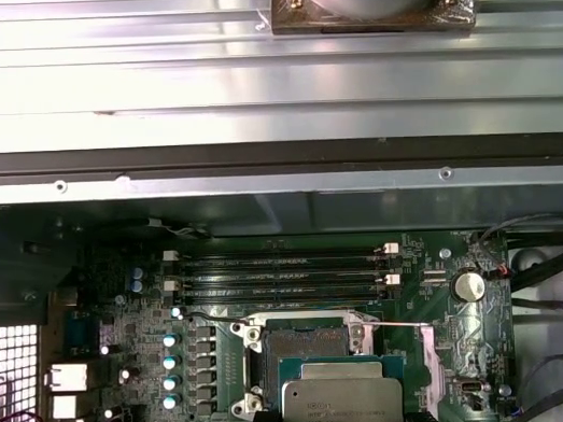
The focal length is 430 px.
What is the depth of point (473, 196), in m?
0.199
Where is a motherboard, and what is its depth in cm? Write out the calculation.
Location: (196, 321)
Endpoints: (85, 362), (514, 351)
Span in the image = √((514 − 85)² + (362 − 351)²) = 429 px
Physical span ≈ 28.5 cm
Depth = focal length × physical span / span in the image = 430 × 28.5 / 429 = 28.6 cm
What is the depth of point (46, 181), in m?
0.152
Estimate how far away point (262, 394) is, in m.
0.288
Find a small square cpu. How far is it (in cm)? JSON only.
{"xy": [342, 405], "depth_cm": 15.1}
